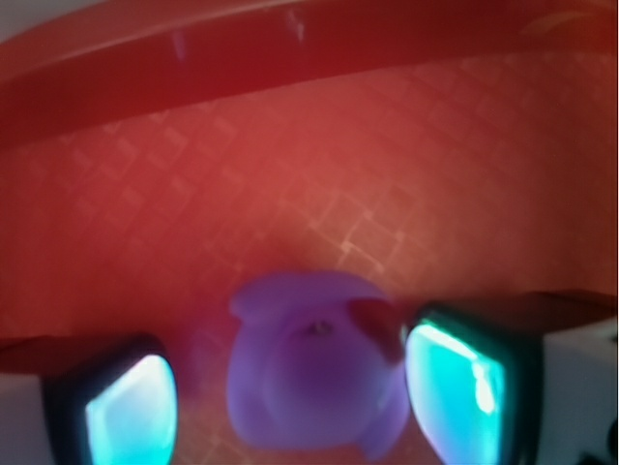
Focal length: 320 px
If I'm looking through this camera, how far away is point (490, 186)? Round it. Approximately 0.07m.
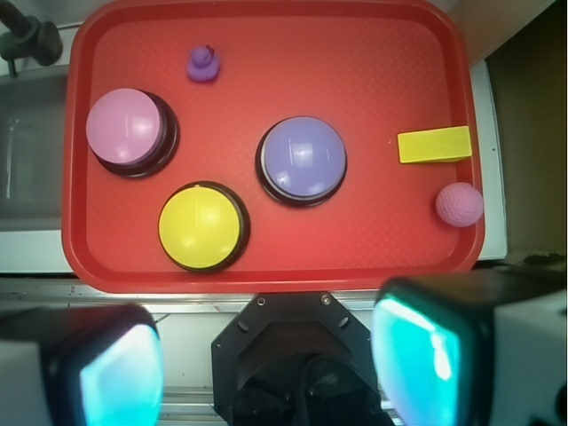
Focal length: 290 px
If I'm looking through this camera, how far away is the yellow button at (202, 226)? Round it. Approximately 0.25m.
